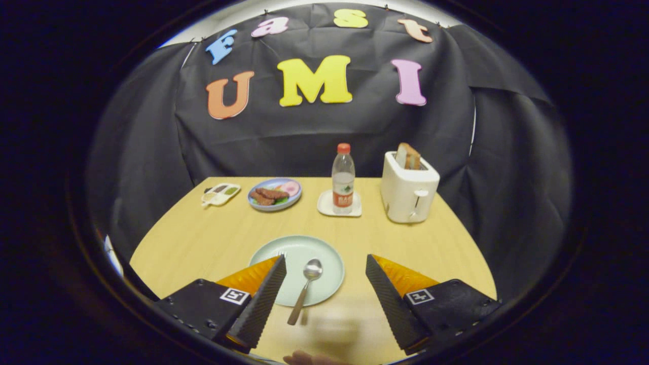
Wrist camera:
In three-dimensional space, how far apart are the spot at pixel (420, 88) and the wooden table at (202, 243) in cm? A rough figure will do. 115 centimeters
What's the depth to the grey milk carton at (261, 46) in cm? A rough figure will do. I'd need a view that shows the grey milk carton, and this one doesn't.
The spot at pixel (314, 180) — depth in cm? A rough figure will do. 71 centimeters
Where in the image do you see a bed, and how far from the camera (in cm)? This image doesn't seem to have a bed in it.
